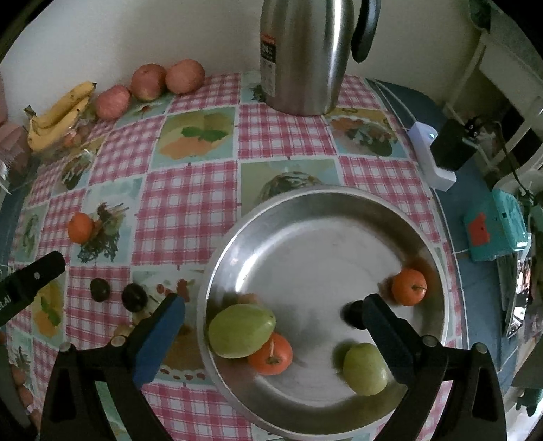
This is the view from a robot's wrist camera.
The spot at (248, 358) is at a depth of 14 centimeters.
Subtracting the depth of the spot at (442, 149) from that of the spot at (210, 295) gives -5 centimeters.
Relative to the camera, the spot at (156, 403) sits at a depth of 13 centimeters.
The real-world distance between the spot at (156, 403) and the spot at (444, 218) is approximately 41 centimeters.
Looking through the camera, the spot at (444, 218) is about 22 centimeters away.
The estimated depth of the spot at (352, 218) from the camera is 21 centimeters.
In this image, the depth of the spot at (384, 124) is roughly 29 centimeters.
